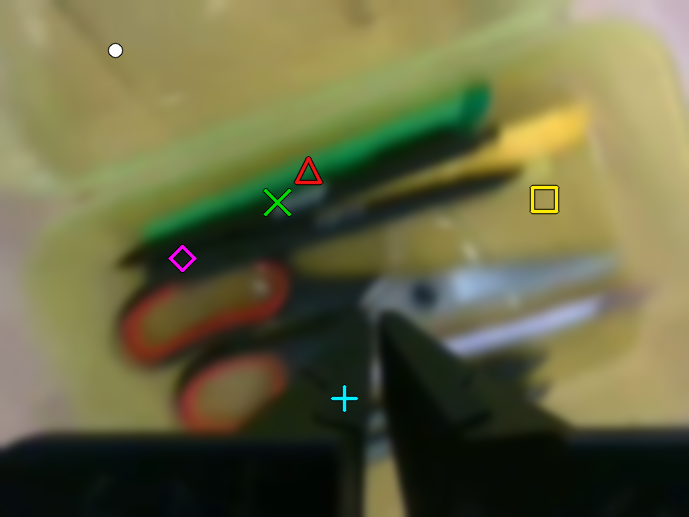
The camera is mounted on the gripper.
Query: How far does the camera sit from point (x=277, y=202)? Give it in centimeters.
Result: 17.5 centimeters
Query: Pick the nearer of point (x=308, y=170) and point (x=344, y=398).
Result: point (x=344, y=398)
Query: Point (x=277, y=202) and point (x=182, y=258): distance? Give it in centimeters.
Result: 4.1 centimeters
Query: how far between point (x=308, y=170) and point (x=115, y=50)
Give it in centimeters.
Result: 8.7 centimeters
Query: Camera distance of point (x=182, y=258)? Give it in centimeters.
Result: 17.5 centimeters
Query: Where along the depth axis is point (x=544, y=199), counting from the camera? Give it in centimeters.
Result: 19.1 centimeters
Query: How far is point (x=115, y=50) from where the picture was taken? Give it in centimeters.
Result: 17.7 centimeters
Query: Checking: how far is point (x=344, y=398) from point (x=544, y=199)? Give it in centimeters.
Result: 15.6 centimeters
